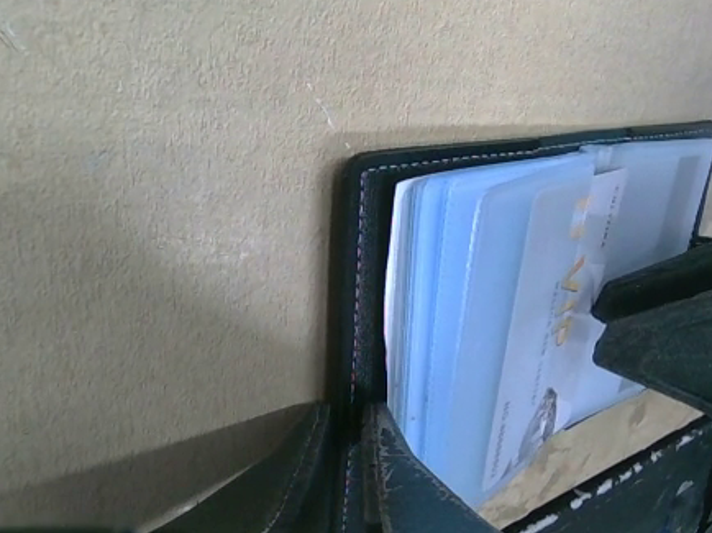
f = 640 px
Judge whether the holder at (358, 236) lies more than 11 inches away from the camera. Answer yes or no. no
Under 30 inches from the camera, the point at (675, 419)? Answer yes or no. yes
Find the depth of the point at (241, 359). Measure in inches. The point at (241, 359) lies at roughly 5.2 inches from the camera.
How far does the camera sit from the point at (425, 461), in inches? The point at (425, 461) has a depth from the camera of 6.2 inches.
Compare the depth of the point at (33, 441) and the point at (245, 419). Which is farther? Given the point at (33, 441) and the point at (245, 419), the farther one from the lens is the point at (245, 419).
What's the distance to the point at (374, 314) from the camera position, in inches? The z-distance from the camera to the point at (374, 314) is 5.3 inches.
For the log: distance between the holder at (358, 236) and the point at (33, 441), in inches? The holder at (358, 236) and the point at (33, 441) sit about 2.7 inches from each other.
How far does the camera sit from the point at (638, 368), in inches? Looking through the camera, the point at (638, 368) is about 6.4 inches away.
